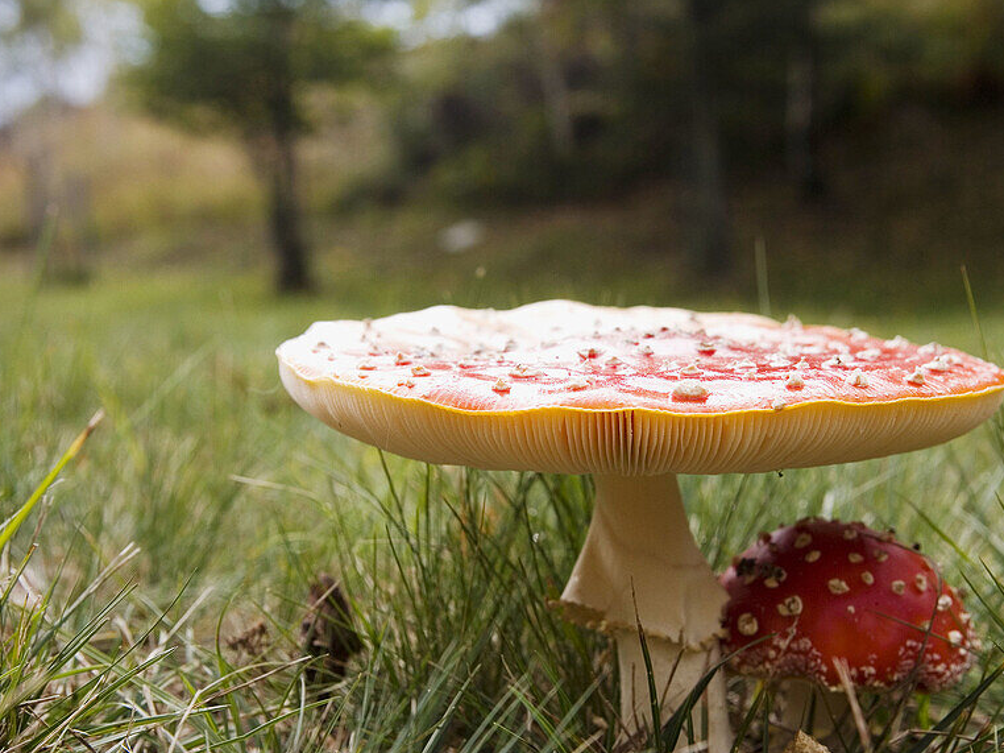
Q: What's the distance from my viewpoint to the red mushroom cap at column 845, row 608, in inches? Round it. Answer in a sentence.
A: Along the camera's viewing axis, the red mushroom cap at column 845, row 608 is 11 in out.
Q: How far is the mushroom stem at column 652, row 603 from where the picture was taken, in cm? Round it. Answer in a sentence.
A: The camera is separated from the mushroom stem at column 652, row 603 by 28 cm.
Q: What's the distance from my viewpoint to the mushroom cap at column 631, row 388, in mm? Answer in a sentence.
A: The mushroom cap at column 631, row 388 lies at roughly 224 mm from the camera.
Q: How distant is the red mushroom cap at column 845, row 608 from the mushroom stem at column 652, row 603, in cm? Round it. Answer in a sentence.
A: The real-world distance between the mushroom stem at column 652, row 603 and the red mushroom cap at column 845, row 608 is approximately 5 cm.
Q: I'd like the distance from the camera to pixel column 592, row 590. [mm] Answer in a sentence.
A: From the lens, pixel column 592, row 590 is about 280 mm away.
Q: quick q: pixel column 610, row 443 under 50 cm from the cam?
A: Yes.
